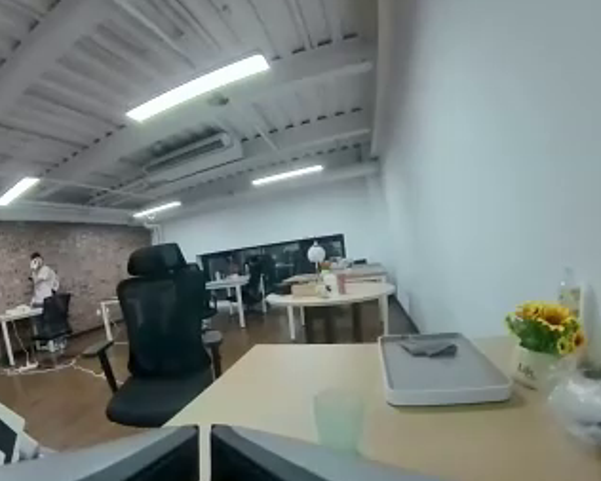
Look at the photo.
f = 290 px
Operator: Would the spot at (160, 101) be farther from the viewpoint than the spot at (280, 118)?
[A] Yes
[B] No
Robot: B
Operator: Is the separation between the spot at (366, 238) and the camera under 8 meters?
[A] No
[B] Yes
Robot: B
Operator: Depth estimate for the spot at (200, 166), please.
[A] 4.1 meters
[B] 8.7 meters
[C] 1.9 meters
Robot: A
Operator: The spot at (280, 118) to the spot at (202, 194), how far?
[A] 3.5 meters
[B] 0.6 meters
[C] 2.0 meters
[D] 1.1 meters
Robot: C
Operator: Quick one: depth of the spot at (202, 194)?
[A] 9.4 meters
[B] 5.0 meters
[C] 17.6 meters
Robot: B
